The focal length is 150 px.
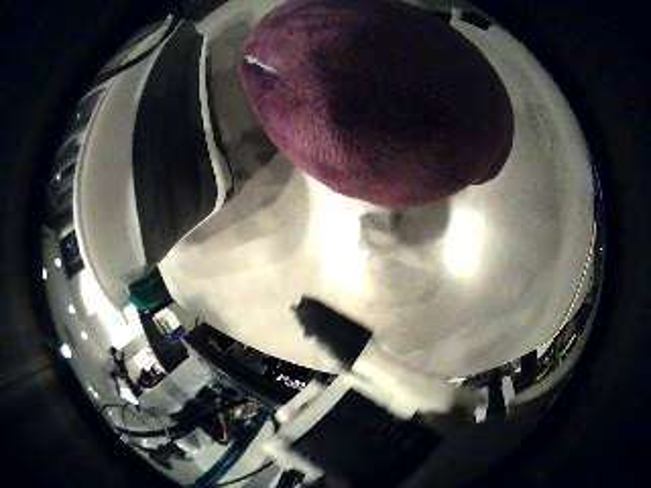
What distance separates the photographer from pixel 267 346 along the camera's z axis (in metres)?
0.20

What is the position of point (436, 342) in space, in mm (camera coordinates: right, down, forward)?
(109, 98, 107)

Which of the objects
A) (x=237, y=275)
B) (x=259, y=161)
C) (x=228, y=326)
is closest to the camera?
(x=259, y=161)

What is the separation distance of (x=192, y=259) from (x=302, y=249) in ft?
0.71

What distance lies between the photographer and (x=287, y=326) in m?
0.16

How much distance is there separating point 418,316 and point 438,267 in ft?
0.15

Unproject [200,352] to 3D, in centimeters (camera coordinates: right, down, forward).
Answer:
(-33.4, 30.7, 28.1)

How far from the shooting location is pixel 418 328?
0.11 meters

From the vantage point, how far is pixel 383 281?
0.355 feet

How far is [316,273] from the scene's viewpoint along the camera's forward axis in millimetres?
126

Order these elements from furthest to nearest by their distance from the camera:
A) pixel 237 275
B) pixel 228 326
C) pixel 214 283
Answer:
pixel 228 326, pixel 214 283, pixel 237 275

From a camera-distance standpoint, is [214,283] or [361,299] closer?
[361,299]

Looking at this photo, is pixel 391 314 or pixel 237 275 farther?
pixel 237 275

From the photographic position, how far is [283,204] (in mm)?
117

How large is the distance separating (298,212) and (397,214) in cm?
7.1

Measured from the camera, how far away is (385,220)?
9.5 centimetres

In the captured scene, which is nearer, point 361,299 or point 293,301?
point 361,299

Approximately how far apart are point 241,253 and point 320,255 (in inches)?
3.57

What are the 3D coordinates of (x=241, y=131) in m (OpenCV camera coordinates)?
(-0.073, -0.099, 0.109)

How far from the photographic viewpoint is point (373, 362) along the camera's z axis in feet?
0.46

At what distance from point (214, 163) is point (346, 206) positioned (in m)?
0.10

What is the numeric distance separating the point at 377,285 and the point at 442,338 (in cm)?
9.1

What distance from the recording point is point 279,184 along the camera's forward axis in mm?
112
